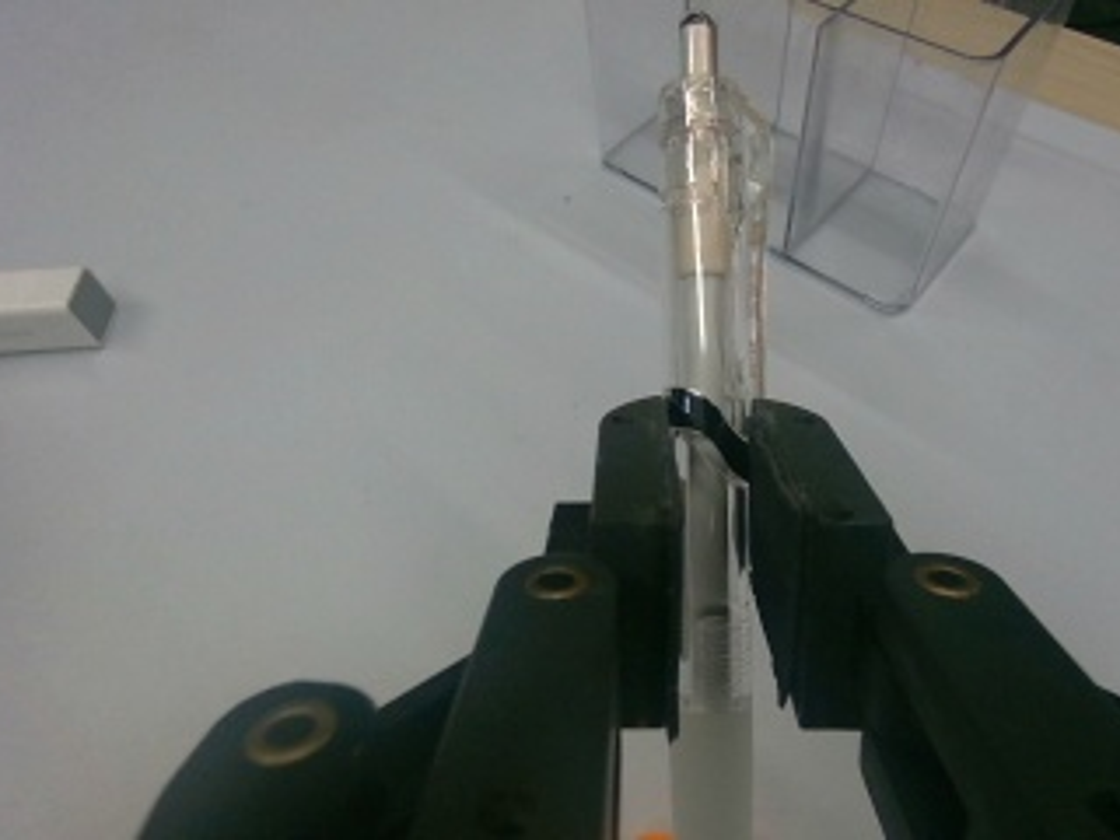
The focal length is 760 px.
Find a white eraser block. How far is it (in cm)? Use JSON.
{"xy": [5, 309], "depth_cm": 22.7}
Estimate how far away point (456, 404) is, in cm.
22.6
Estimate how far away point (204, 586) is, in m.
0.195
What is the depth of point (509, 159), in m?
0.290
